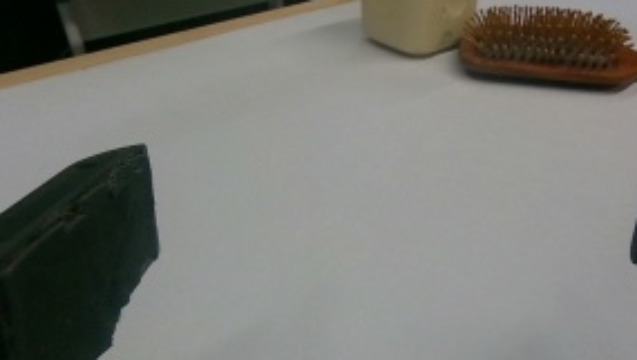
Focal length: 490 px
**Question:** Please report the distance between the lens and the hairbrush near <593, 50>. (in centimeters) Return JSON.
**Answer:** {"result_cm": 33.2}

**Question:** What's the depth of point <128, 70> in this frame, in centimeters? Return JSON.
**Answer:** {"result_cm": 41.0}

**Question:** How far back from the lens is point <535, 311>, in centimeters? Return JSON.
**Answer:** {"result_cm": 18.9}

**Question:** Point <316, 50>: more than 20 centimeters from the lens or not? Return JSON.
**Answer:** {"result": true}

